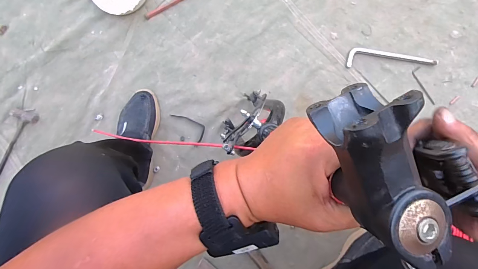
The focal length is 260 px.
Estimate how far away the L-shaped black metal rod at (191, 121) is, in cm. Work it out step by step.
Edge pixels: (170, 114), (199, 142)
Physical span ≈ 11.5 cm
Span in the image = √((199 − 170)² + (142 − 114)²) = 40 px
Depth = focal length × physical span / span in the image = 260 × 11.5 / 40 = 74.8 cm
